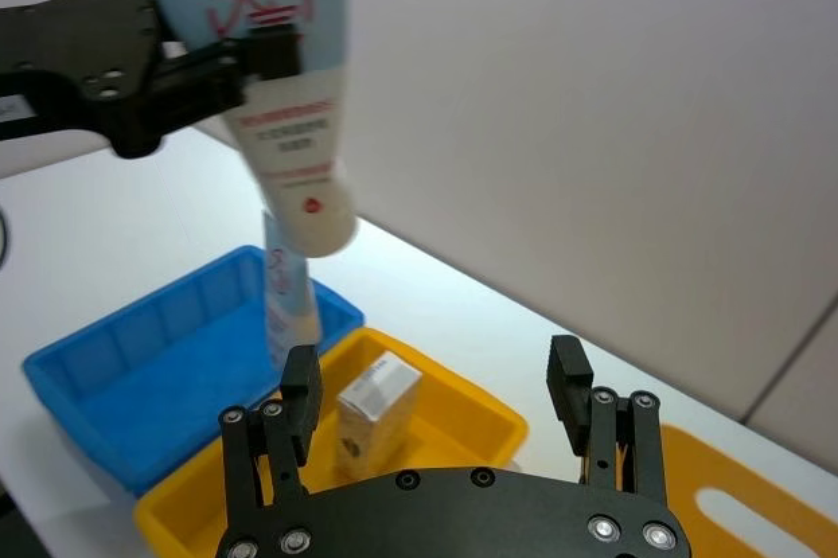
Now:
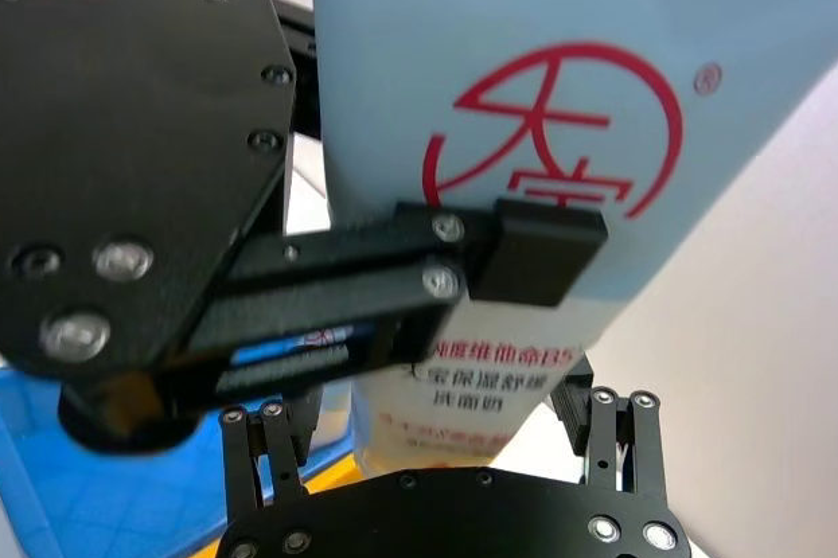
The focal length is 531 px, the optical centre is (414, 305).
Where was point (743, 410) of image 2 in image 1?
[634, 249]
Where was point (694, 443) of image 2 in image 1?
[609, 289]
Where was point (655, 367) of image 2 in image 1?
[564, 237]
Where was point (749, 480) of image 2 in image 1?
[655, 305]
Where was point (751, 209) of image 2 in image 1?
[590, 82]
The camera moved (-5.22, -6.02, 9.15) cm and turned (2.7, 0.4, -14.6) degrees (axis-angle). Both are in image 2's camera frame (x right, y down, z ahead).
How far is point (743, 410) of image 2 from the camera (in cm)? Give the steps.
Match in image 1: (634, 249)
Lens distortion: small
Corrected for the turn = (634, 249) rotated by (-2.7, -0.4, 14.6) degrees = (633, 331)
Shift in x = 633 - 743 = -110 px
Pixels from centre = 633 - 414 = 219 px
Depth = (focal length · move right - pixels from centre · move ahead) / shift = (531 · (-5.22) - 219 · 9.15) / (-110) = (-2771.82 - 2003.85) / (-110) = -4775.67 / (-110) = 43.4 cm
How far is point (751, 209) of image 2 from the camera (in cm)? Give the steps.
Match in image 1: (590, 82)
Lens distortion: small
Corrected for the turn = (590, 82) rotated by (-2.7, -0.4, 14.6) degrees = (630, 161)
Shift in x = 630 - 751 = -121 px
Pixels from centre = 630 - 414 = 216 px
Depth = (focal length · move right - pixels from centre · move ahead) / shift = (531 · (-5.22) - 216 · 9.15) / (-121) = (-2771.82 - 1976.4) / (-121) = -4748.22 / (-121) = 39.2 cm
